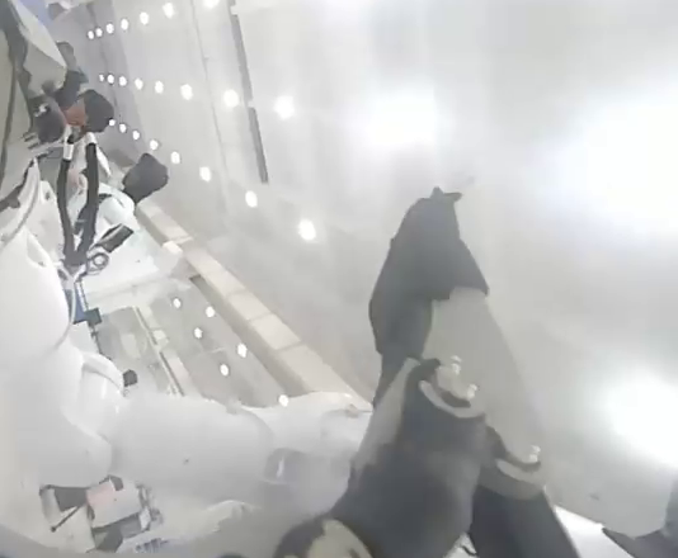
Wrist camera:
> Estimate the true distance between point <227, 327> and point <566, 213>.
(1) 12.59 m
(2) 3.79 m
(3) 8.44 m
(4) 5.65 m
(2)
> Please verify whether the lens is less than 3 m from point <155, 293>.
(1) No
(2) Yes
(1)
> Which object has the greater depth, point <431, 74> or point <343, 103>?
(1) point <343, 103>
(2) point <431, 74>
(1)
